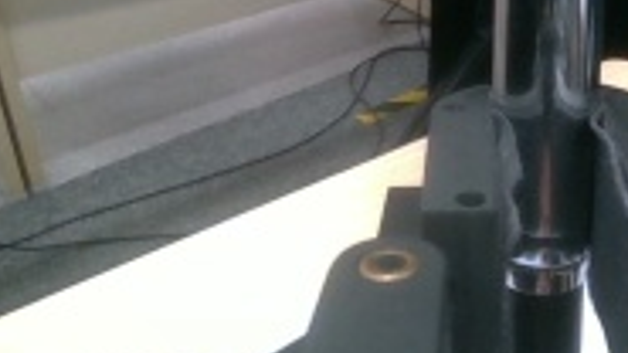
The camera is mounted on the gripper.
Input: I need the actual distance from the point at x=521, y=344 to the point at x=229, y=174, not the on-screen one. Reply in plain English.
Output: That's roughly 1.56 meters.
Input: Determine the distance from the point at x=276, y=144 to the point at x=459, y=79. Reply in plain English.
Output: Around 0.46 meters, point to point.
Input: how far between the point at x=303, y=161 and the point at x=334, y=15
Reply in plain English.
Output: Just about 0.55 meters.
Input: I want to know how far the point at x=269, y=32 is from the camera. Reply in plain English.
Output: The point at x=269, y=32 sits about 1.95 meters away.
Input: How much farther into the scene does the point at x=276, y=144 lie than the point at x=521, y=344? Reply in plain English.
Output: It's 1.63 meters farther away.
Input: Under 0.89 meters from the camera, the point at x=334, y=15?
Output: No
